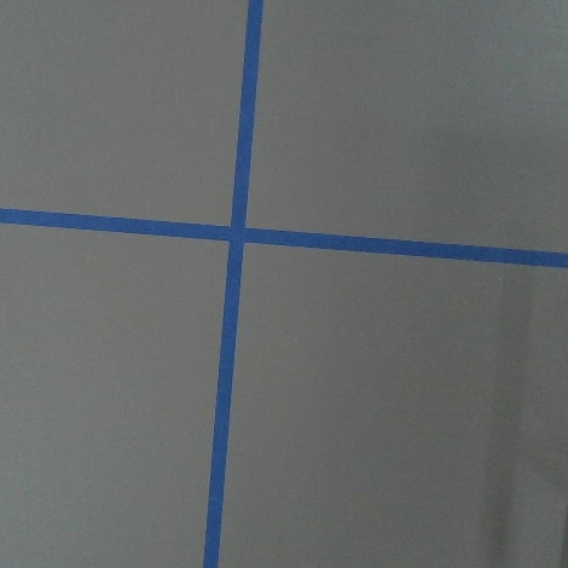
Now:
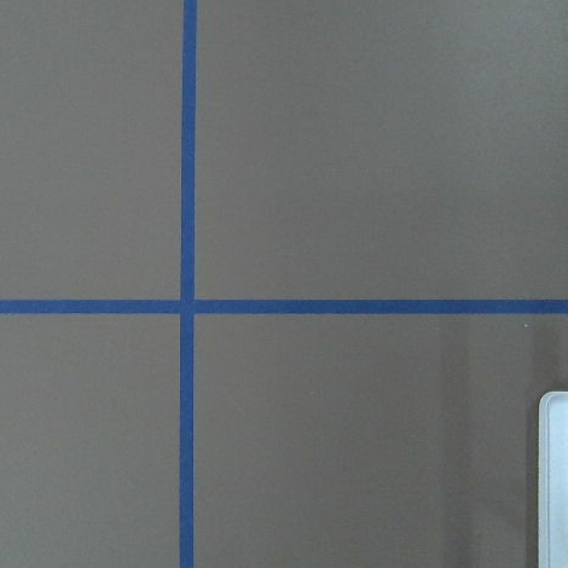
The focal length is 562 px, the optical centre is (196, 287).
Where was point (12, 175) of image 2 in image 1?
[62, 80]
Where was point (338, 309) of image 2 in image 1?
[395, 250]
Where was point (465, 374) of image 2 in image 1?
[520, 326]
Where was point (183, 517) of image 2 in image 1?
[215, 448]
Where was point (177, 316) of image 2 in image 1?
[225, 243]
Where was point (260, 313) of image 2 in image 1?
[312, 247]
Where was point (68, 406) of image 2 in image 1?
[106, 328]
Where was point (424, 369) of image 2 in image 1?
[478, 318]
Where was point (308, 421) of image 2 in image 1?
[352, 362]
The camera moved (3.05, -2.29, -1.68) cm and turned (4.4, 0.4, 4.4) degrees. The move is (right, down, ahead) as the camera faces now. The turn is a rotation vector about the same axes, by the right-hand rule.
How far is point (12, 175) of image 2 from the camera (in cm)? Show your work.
In image 1: (62, 80)
Lens distortion: small
Corrected for the turn = (62, 80) rotated by (-4.4, -0.4, -4.4) degrees = (48, 138)
Shift in y = 138 - 175 = -37 px
Pixels from centre = 138 - 287 = -149 px
Depth = (focal length * move down - pixels from centre * move ahead) / shift = (562 * (-2.29) - (-149) * (-1.68)) / (-37) = (-1286.98 - 250.32) / (-37) = -1537.3 / (-37) = 41.5 cm
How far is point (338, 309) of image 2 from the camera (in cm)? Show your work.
In image 1: (395, 250)
Lens distortion: small
Corrected for the turn = (395, 250) rotated by (-4.4, -0.4, -4.4) degrees = (388, 278)
Shift in x = 388 - 338 = 50 px
Pixels from centre = 388 - 196 = 192 px
Depth = (focal length * move right - pixels from centre * move ahead) / shift = (562 * 3.05 - 192 * (-1.68)) / 50 = (1714.1 - (-322.56)) / 50 = 2036.66 / 50 = 40.7 cm
